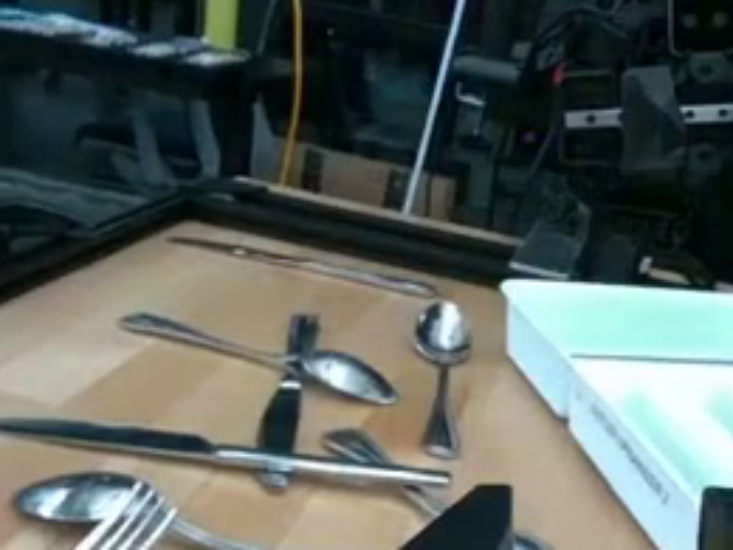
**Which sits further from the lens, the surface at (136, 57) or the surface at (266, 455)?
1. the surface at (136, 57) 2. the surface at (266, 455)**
1

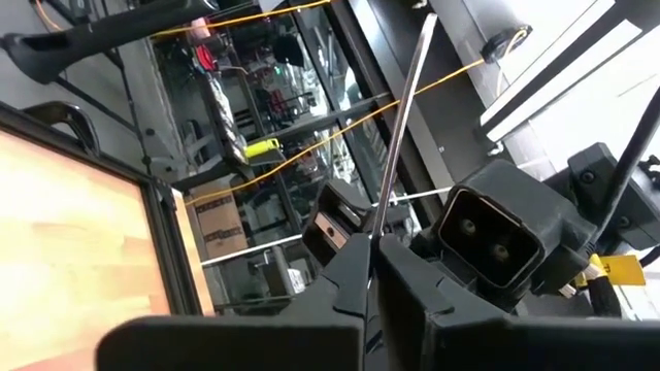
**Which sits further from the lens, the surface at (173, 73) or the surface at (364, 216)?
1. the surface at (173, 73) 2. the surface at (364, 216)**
1

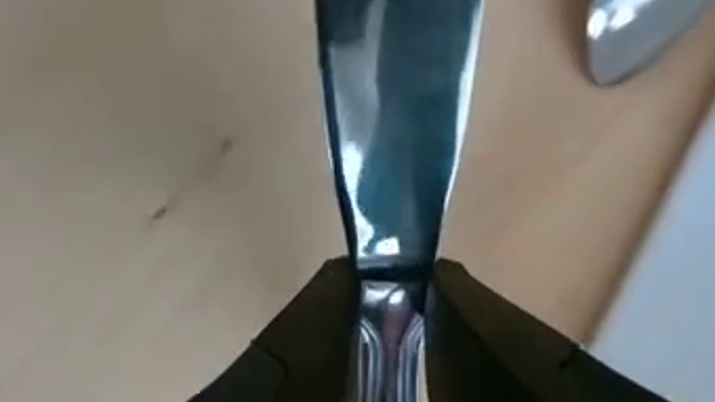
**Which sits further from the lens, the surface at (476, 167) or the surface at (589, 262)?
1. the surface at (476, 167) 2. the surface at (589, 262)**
2

